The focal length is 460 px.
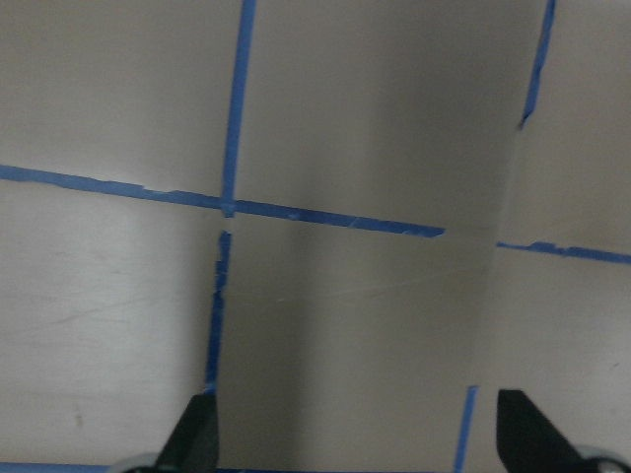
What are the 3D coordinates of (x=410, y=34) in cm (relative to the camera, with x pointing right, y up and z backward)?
(7.4, 16.2, -36.3)

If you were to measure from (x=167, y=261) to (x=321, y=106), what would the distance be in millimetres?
173

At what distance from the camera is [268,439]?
0.404m

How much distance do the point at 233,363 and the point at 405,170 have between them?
21.7cm

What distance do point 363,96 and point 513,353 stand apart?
27.7 cm

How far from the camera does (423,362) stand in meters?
0.418

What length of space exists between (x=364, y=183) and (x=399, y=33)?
121 mm

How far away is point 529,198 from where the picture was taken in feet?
1.340

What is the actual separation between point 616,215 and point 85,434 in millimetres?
508

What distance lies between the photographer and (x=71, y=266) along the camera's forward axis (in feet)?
1.143

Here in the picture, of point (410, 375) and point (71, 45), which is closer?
point (71, 45)

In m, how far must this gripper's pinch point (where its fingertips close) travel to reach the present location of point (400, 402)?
0.285

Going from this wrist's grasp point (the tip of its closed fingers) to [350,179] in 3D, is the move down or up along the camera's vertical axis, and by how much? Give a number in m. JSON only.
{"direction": "up", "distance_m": 0.106}

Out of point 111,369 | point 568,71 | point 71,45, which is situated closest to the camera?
point 71,45

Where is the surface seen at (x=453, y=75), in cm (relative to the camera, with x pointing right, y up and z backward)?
(11.1, 13.4, -37.5)

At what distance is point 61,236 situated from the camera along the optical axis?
0.343 metres

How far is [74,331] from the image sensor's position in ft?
1.173

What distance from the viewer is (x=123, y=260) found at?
1.163 feet

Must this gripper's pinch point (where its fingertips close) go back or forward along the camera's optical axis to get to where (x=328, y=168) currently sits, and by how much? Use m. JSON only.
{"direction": "forward", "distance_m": 0.210}

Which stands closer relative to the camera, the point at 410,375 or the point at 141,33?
the point at 141,33

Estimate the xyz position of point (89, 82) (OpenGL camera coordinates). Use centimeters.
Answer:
(-16.4, 11.2, -32.7)

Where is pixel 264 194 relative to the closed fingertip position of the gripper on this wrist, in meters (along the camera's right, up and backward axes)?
(-0.055, 0.092, -0.205)

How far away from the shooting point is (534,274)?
0.423 meters

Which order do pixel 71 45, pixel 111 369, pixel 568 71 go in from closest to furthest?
1. pixel 71 45
2. pixel 111 369
3. pixel 568 71

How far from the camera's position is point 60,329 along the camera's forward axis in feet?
1.166

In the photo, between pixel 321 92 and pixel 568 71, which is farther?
pixel 568 71

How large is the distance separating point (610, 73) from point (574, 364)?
0.899 ft
